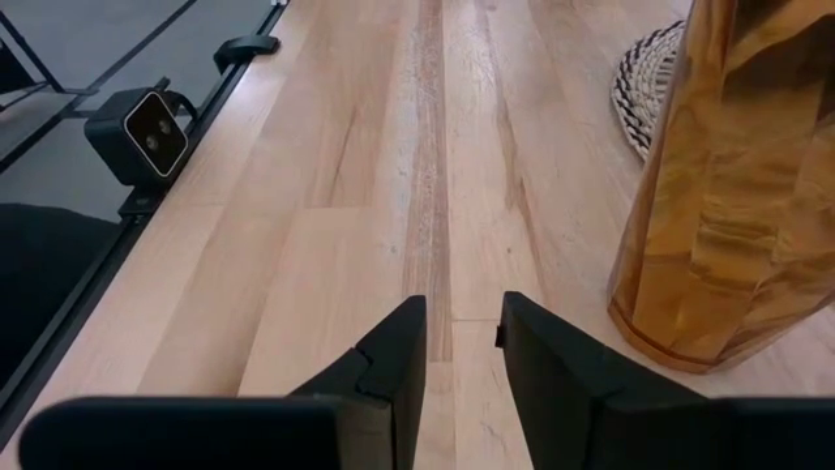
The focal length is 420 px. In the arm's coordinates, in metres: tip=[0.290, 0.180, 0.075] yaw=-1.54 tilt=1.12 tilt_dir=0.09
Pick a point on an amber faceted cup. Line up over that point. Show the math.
Amber faceted cup: at (723, 273)
Where the gripper would land: (467, 424)
Error right in the picture ~ 0.089 m
Error up in the picture ~ 0.026 m
Picture right, in the arm's axes = (cos(yaw), sin(yaw)) = (cos(-1.54), sin(-1.54)) = (0.031, -1.000)
Picture up, in the arm's axes = (-sin(yaw), cos(yaw)) = (1.000, 0.031)
Move = error right * picture right + error up * picture up = 0.089 * (0.031, -1.000) + 0.026 * (1.000, 0.031) = (0.029, -0.088) m
Target = tip + move = (0.290, 0.180) + (0.029, -0.088) = (0.319, 0.092) m
Distance to move = sqrt(0.029**2 + (-0.088)**2) = 0.093 m
Lined up to begin with (within 0.02 m)? 0.093 >= 0.02, so no
